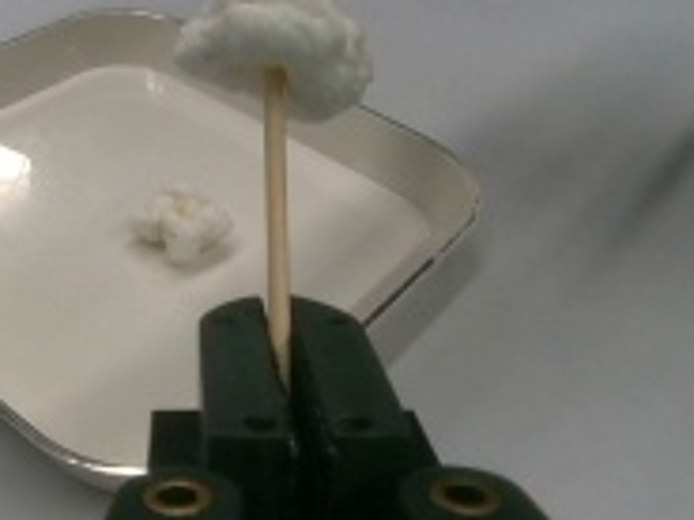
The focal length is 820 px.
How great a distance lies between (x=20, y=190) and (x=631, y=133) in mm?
214

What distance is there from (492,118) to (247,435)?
0.811ft

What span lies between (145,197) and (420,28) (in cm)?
17.0

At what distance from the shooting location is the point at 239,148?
25.8cm

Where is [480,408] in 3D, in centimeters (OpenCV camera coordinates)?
(3.1, 3.6, 20.1)

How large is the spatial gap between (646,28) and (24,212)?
291 millimetres

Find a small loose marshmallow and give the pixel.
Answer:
(182,224)

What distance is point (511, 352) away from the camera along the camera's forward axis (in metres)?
0.219

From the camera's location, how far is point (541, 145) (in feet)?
0.986

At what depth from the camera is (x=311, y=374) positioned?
0.088m

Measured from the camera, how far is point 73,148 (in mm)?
242

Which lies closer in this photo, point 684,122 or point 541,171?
point 541,171

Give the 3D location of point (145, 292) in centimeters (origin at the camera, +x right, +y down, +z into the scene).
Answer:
(-5.1, 0.8, 20.3)

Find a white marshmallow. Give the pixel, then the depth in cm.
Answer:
(277,39), 13.2 cm

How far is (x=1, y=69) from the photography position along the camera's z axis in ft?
0.810

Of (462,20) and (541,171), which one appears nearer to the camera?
(541,171)

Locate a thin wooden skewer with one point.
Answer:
(269, 190)

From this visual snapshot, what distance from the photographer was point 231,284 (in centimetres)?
21.1

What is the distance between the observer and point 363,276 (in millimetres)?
225

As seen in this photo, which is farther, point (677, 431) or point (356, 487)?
point (677, 431)
